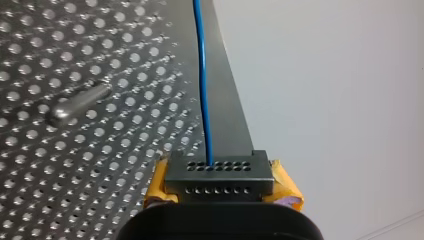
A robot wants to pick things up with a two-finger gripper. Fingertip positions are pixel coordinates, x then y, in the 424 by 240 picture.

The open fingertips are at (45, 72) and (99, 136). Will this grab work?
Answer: Yes

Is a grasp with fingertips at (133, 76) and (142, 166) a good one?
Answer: No

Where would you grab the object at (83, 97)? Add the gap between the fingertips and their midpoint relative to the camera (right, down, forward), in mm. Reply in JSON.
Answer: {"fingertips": [[52, 84], [93, 126]], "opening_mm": 33, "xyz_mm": [-85, -14, 184]}

